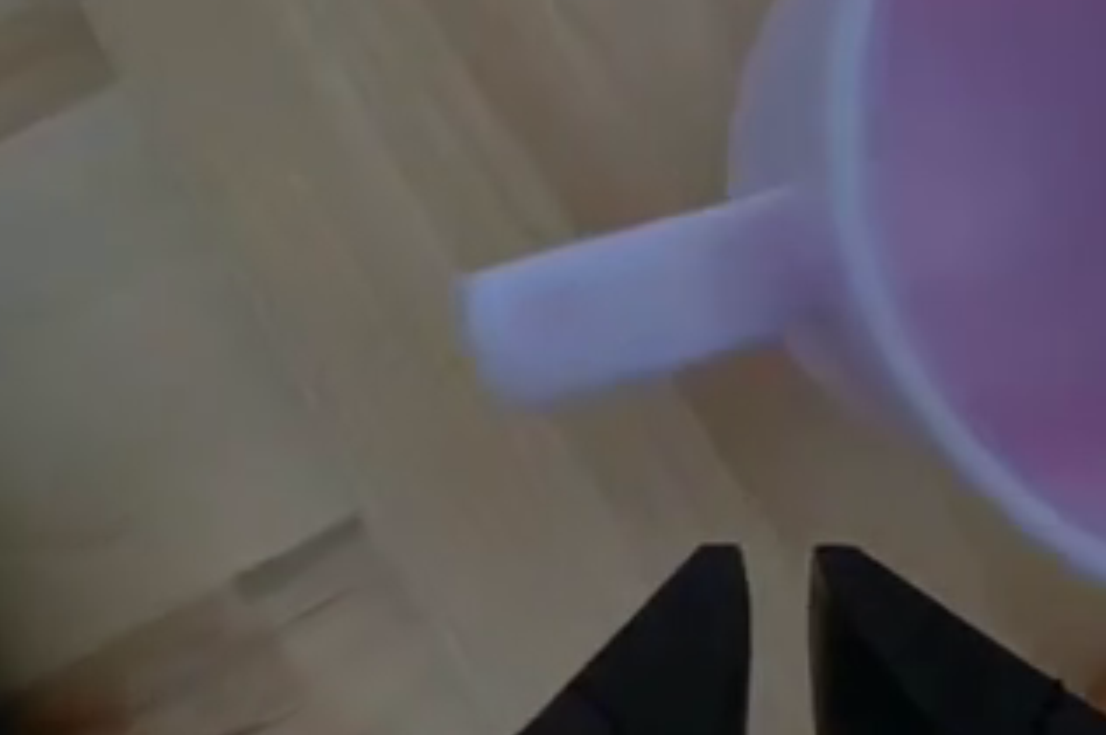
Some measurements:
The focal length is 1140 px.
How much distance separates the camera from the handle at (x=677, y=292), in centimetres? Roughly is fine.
10 cm.
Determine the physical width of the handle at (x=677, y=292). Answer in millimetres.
13 mm.
